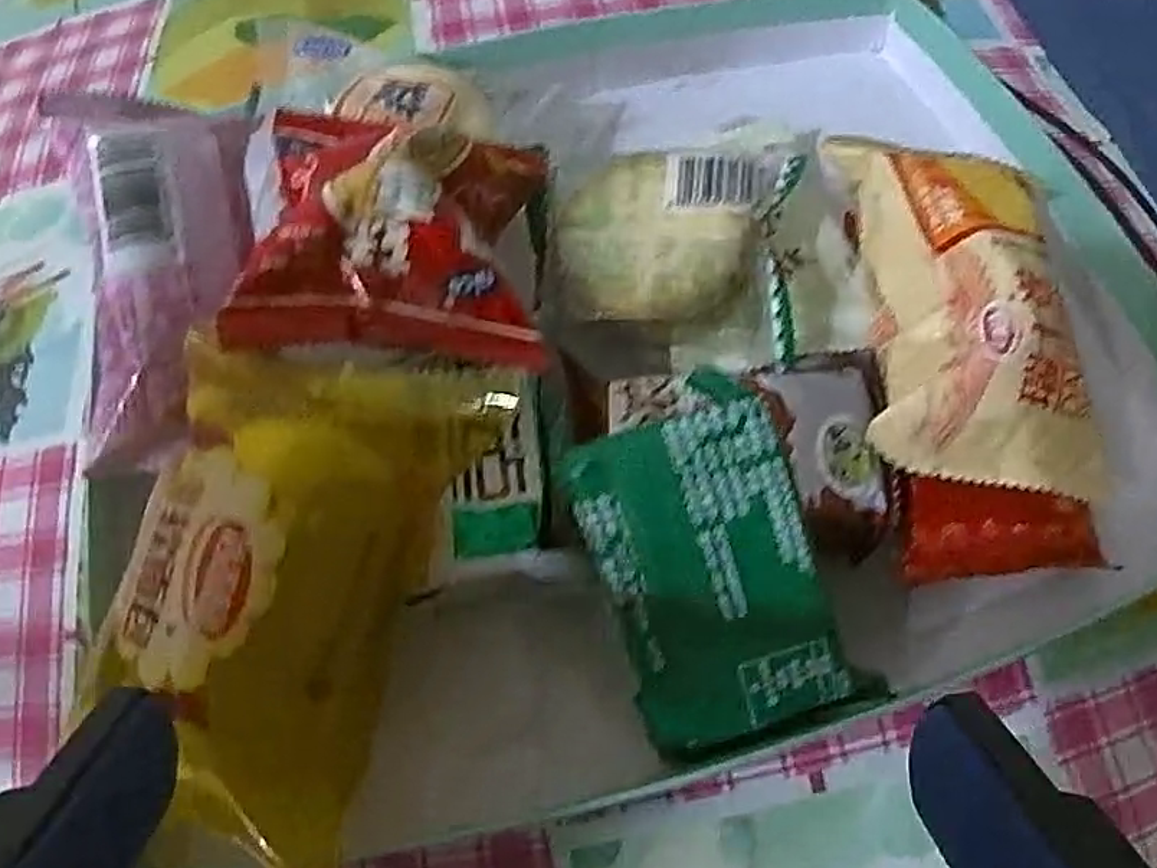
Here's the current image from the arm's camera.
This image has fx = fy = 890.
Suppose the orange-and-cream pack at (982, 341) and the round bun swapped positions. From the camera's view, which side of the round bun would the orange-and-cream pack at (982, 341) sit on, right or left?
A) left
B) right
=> A) left
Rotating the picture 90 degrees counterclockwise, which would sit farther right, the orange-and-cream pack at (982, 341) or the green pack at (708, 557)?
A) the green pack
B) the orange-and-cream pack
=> A) the green pack
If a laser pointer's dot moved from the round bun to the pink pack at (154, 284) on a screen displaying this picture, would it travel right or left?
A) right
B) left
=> B) left
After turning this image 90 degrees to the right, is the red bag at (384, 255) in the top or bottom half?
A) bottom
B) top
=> B) top
